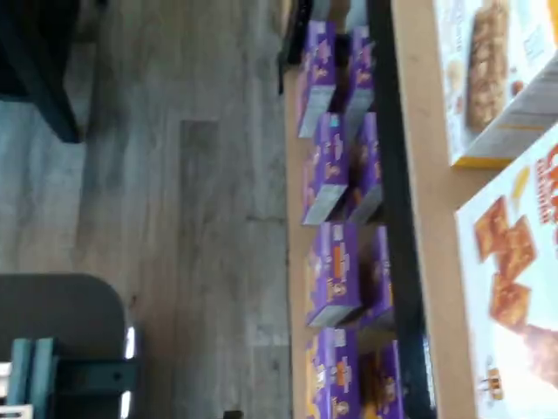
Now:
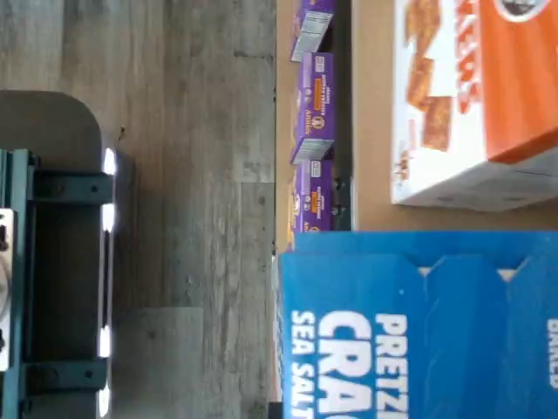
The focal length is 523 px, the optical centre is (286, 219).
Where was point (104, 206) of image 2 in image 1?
[124, 394]
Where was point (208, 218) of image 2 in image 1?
[221, 388]
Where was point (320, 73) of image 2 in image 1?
[339, 241]
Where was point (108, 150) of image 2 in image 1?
[129, 330]
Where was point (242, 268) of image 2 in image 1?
out of view
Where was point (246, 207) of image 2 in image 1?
[260, 373]
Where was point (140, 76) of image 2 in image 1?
[154, 243]
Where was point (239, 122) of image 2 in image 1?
[251, 284]
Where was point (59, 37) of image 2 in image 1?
[76, 209]
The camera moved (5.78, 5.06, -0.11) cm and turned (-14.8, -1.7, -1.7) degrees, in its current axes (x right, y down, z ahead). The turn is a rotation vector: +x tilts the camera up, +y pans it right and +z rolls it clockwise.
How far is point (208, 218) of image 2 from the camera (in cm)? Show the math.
Same point in image 1: (221, 388)
Lens distortion: small
Corrected for the turn = (221, 388) rotated by (14.8, 1.7, 1.7) degrees = (237, 245)
Parallax in x = 237 - 208 = 29 px
Pixels from centre = 237 - 286 = -49 px
Depth = (focal length * move right - pixels from centre * move ahead) / parallax = (523 * 5.78 - (-49) * (-0.11)) / 29 = (3022.94 - 5.39) / 29 = 3017.55 / 29 = 104.1 cm
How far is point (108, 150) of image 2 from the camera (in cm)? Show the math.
Same point in image 1: (129, 330)
Lens distortion: small
Corrected for the turn = (129, 330) rotated by (14.8, 1.7, 1.7) degrees = (148, 189)
Parallax in x = 148 - 108 = 40 px
Pixels from centre = 148 - 286 = -138 px
Depth = (focal length * move right - pixels from centre * move ahead) / parallax = (523 * 5.78 - (-138) * (-0.11)) / 40 = (3022.94 - 15.18) / 40 = 3007.76 / 40 = 75.2 cm
